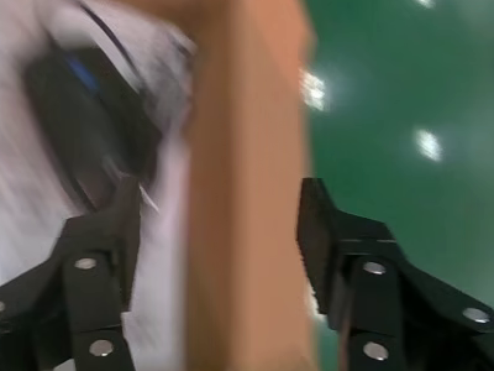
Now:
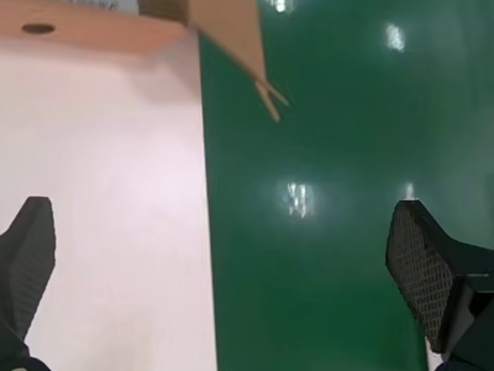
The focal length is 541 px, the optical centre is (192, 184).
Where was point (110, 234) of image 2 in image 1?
out of view
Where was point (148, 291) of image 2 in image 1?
out of view
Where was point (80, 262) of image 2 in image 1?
out of view
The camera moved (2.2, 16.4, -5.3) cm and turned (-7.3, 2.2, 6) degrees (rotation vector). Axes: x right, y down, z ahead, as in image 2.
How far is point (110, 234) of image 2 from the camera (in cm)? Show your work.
Match in image 1: out of view, so can't triangulate
Depth by eye ≈ 35.1 cm
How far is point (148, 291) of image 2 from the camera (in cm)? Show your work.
Match in image 1: out of view, so can't triangulate
Depth by eye ≈ 36.2 cm
